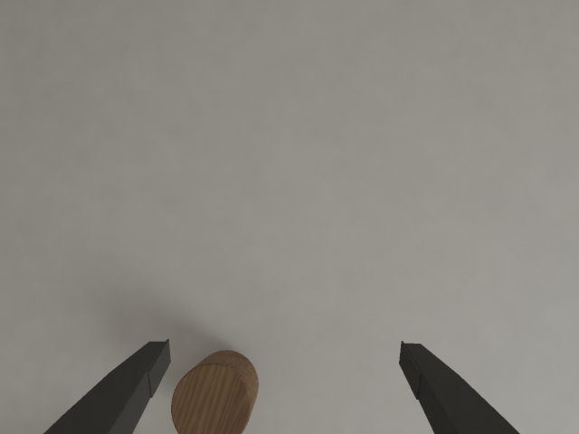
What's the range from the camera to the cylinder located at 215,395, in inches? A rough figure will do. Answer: approx. 8 inches
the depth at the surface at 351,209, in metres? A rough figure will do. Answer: approx. 0.26 metres
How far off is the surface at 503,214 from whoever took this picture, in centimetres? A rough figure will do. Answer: approx. 26 centimetres
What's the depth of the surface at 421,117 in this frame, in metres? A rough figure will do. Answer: approx. 0.28 metres
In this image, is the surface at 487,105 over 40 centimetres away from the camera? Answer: nope
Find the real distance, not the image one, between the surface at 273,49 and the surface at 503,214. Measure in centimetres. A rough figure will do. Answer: approx. 24 centimetres
